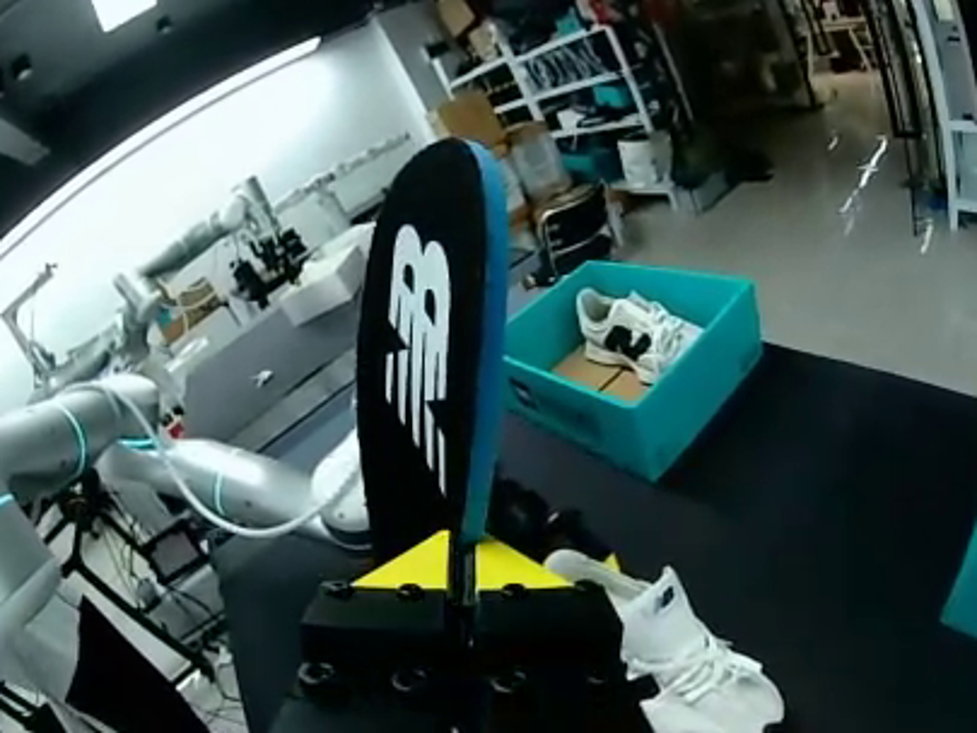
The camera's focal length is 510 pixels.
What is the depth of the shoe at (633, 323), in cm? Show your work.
Physical size ≈ 11.9 cm
Endpoints: (616, 363), (644, 299)
Apparent size = sqrt((644 - 616)^2 + (363 - 299)^2) = 70 px
Depth = focal length * physical size / apparent size = 510 * 11.9 / 70 = 86.7 cm
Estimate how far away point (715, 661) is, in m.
0.328
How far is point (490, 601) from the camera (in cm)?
8.2
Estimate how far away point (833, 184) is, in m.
2.562
